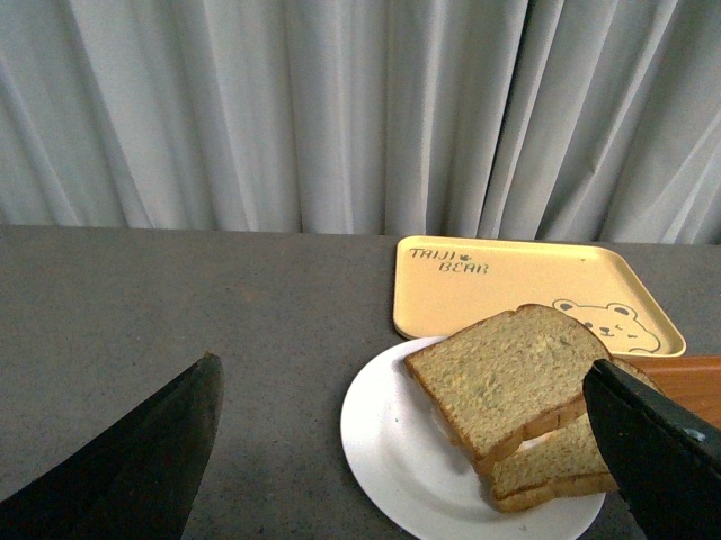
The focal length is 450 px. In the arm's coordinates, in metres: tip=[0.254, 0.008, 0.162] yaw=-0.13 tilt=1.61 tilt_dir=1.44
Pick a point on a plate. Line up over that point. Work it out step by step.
Plate: at (417, 477)
Spot straight below the gripper: below the image
Offset right in the image ~ 0.042 m
Offset up in the image ~ 0.150 m
Image right, in the arm's axes = (cos(yaw), sin(yaw)) = (cos(-0.13), sin(-0.13)) = (0.992, -0.130)
Image up, in the arm's axes = (-sin(yaw), cos(yaw)) = (0.130, 0.992)
Move = offset right * image right + offset up * image up = 0.042 * (0.992, -0.130) + 0.150 * (0.130, 0.992) = (0.061, 0.143) m
Goal = tip + move = (0.254, 0.008) + (0.061, 0.143) = (0.315, 0.151) m
Length of the move = sqrt(0.061**2 + 0.143**2) = 0.155 m
Lined up already (within 0.02 m)? 0.155 >= 0.02, so no
